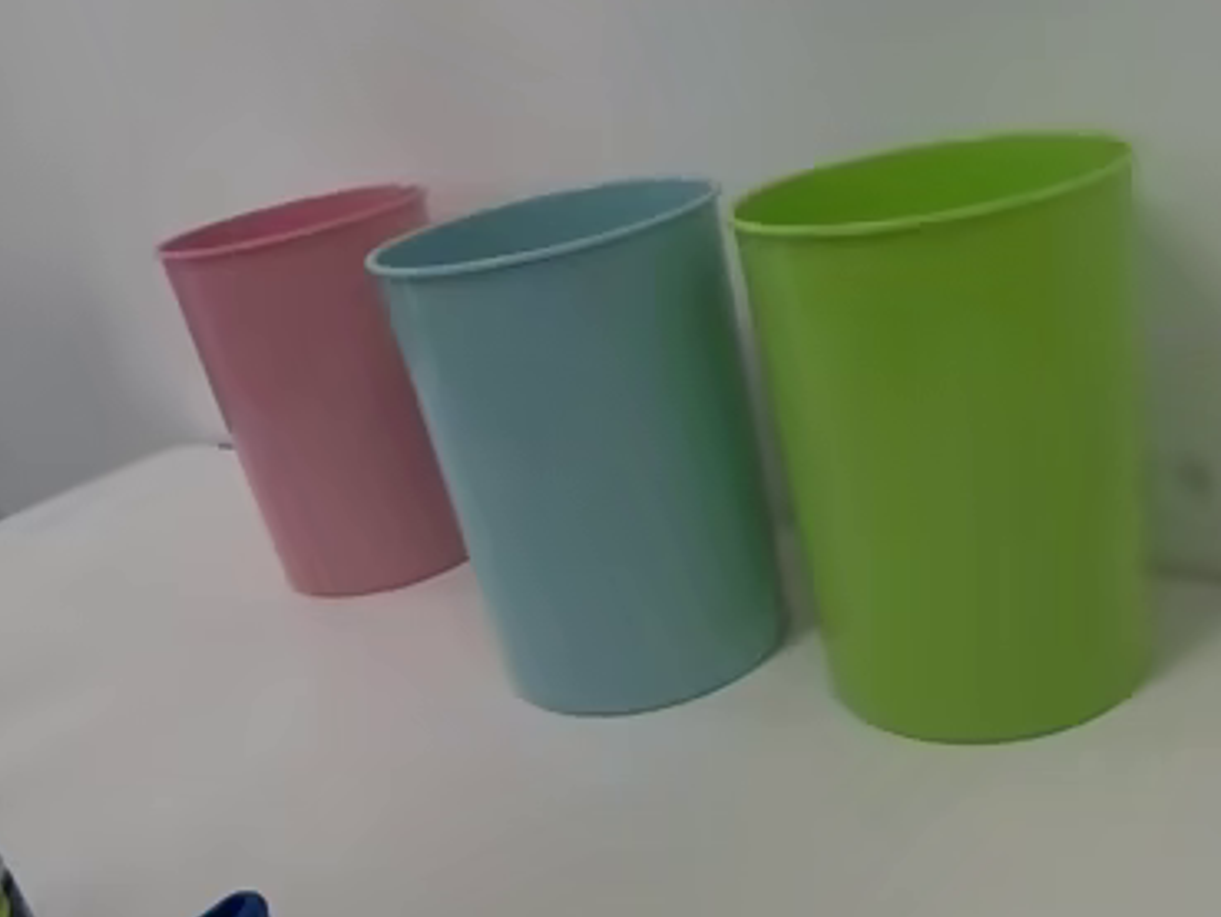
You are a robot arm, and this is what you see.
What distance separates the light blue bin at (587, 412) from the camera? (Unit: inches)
21.9 in.

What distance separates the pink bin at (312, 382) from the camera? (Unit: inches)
29.7 in.

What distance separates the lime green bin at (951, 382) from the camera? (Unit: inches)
18.7 in.

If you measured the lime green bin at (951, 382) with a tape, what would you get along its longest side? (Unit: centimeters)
Looks like 26.3 cm.

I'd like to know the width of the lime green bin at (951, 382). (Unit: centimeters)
Somewhere near 14.0 cm.

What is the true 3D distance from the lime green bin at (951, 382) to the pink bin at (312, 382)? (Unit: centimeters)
Around 43.1 cm.

